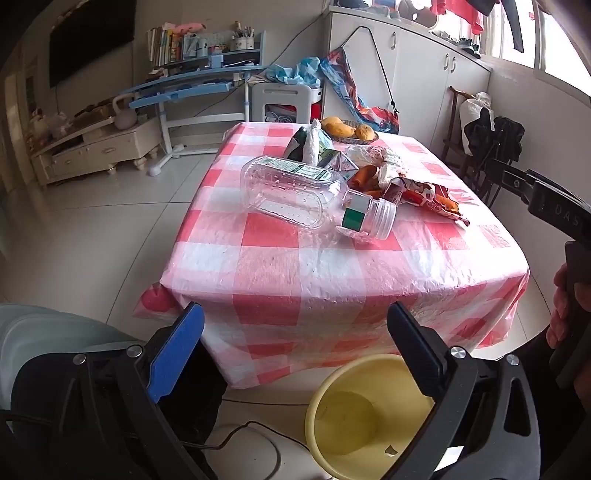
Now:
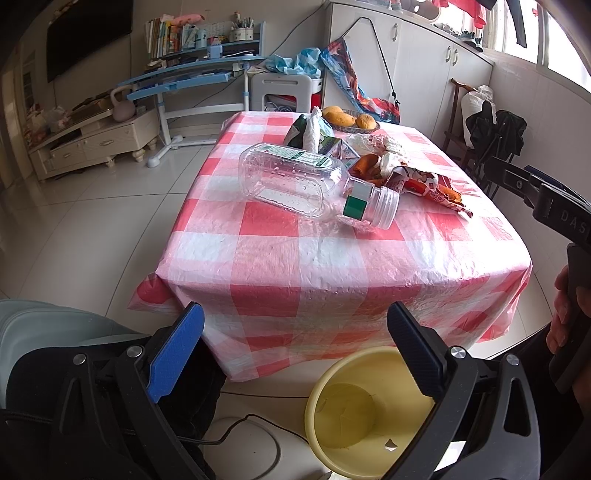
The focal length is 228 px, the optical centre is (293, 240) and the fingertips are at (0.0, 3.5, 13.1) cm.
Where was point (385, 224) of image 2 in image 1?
[383, 234]
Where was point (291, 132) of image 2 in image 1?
[291, 144]
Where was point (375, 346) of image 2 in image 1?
[375, 353]
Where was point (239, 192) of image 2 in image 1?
[241, 204]
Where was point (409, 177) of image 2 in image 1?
[407, 188]
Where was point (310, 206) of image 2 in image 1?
[310, 218]
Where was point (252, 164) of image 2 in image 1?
[253, 177]
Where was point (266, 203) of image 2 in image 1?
[267, 214]
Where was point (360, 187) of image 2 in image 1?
[358, 199]
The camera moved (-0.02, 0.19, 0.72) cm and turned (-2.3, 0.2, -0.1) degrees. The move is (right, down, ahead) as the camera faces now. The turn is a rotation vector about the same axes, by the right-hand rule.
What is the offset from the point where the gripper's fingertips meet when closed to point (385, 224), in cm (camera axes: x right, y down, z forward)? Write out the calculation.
Match in image 1: (383, 234)
Lens distortion: small
With the camera's turn undone = (383, 234) rotated by (2.3, -0.2, 0.1) degrees = (382, 225)
Disparity in x = 382 - 385 = -3 px, too small to triangulate
Depth ≈ 19.7 cm
Right of the camera ≈ 8.4 cm
Down from the camera ≈ -1.5 cm
Offset = (right, down, depth) - fingertips = (8.4, -1.5, 19.7) - (0.0, 3.5, 13.1) = (8.4, -5.0, 6.6) cm
Would closing now pinch that exact spot? no
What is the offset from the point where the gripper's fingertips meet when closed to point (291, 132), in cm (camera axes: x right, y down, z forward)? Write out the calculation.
Match in image 1: (291, 144)
Lens distortion: small
With the camera's turn undone = (291, 144) rotated by (2.3, -0.2, 0.1) degrees = (290, 133)
Disparity in x = 290 - 291 = -1 px, too small to triangulate
Depth ≈ 28.9 cm
Right of the camera ≈ -0.3 cm
Down from the camera ≈ -14.8 cm
Offset = (right, down, depth) - fingertips = (-0.3, -14.8, 28.9) - (0.0, 3.5, 13.1) = (-0.3, -18.3, 15.8) cm
Would closing now pinch that exact spot? no
